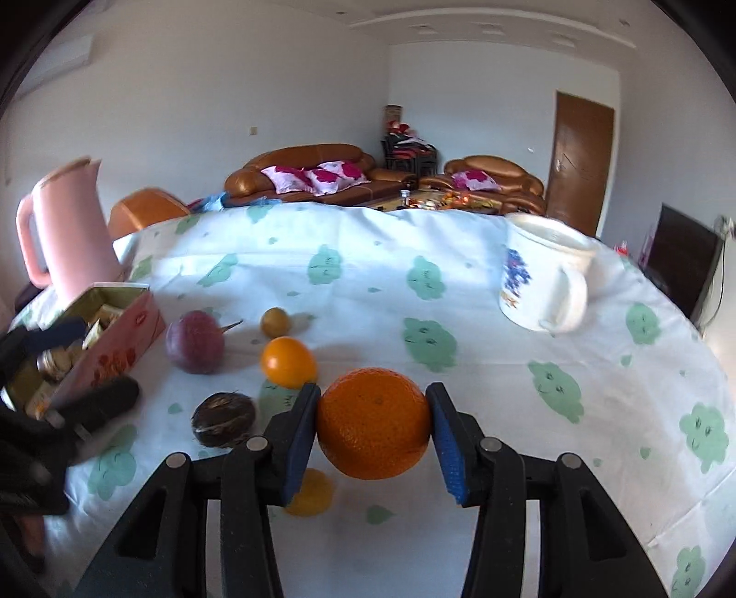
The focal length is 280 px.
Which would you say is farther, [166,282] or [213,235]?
[213,235]

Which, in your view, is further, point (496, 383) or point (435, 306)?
point (435, 306)

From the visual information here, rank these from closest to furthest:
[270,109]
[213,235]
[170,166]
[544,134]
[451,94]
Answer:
[213,235] → [170,166] → [270,109] → [544,134] → [451,94]

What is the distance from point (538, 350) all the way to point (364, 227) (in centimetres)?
24.8

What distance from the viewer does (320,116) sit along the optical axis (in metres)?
2.78

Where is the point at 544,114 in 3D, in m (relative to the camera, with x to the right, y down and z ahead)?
(2.343, -2.730, 2.517)

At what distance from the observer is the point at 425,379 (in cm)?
19.8

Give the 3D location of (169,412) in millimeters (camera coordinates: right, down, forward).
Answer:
(-149, 71, 161)

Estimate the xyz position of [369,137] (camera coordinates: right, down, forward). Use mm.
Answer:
(-22, -2661, 3585)

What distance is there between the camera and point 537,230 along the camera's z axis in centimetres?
23.4

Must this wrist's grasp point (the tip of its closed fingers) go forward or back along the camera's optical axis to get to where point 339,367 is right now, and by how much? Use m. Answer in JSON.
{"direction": "forward", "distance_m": 0.078}

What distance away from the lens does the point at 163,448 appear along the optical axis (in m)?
0.14

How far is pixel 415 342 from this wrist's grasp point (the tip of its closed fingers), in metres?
0.11

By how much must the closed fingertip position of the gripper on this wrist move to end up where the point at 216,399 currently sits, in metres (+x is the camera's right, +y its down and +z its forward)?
(-0.093, 0.013, 0.016)

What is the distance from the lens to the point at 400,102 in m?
3.50

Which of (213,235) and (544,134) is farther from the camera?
(544,134)

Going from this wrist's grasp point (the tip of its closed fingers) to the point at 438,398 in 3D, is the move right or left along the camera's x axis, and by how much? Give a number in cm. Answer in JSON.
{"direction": "right", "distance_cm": 2.4}

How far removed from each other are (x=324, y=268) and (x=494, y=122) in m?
4.14

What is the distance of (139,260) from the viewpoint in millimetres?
351

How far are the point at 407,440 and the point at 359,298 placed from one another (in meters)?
0.20

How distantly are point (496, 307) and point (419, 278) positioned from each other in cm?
9.4

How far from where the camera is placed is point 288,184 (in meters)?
2.12

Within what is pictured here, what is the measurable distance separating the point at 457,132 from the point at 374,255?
4147 millimetres

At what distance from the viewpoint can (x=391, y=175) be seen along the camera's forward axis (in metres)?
3.15

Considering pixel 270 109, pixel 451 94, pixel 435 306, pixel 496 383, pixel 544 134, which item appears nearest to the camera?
pixel 496 383

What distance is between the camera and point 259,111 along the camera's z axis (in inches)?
84.91

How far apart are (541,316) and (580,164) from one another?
4.14 m
